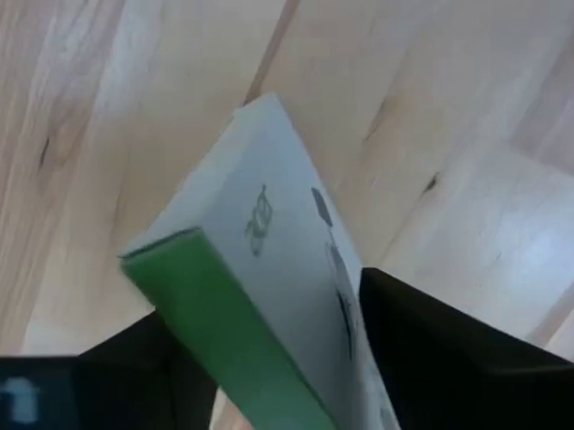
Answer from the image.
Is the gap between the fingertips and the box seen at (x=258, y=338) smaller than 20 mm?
no

